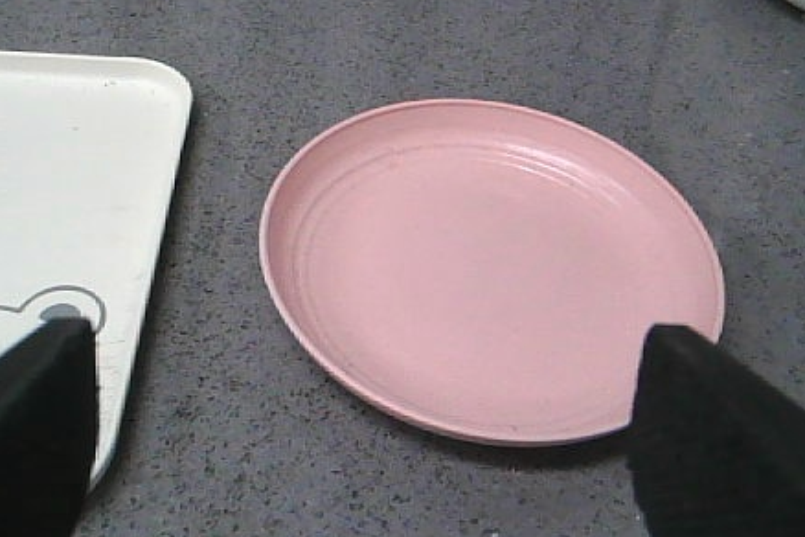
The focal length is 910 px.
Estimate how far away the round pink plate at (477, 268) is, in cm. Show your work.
Actual span: about 19.1 cm
Opposite edges: (264, 215), (718, 329)
Apparent span = sqrt((718 - 264)^2 + (329 - 215)^2) = 468 px
Distance from the camera = focal length * actual span / apparent span = 910 * 19.1 / 468 = 37.1 cm
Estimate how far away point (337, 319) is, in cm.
37.6
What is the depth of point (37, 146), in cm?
45.0
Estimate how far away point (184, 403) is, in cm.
35.1
